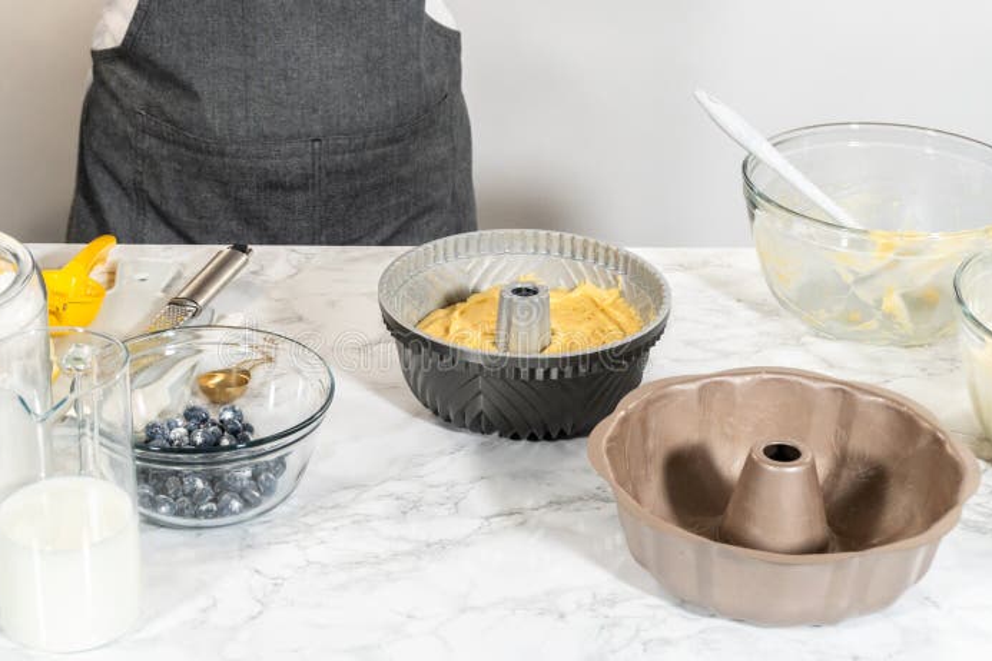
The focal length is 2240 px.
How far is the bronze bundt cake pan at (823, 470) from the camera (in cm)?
192.6
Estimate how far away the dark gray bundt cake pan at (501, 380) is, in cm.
202.8
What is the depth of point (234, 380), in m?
2.020
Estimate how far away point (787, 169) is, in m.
2.158
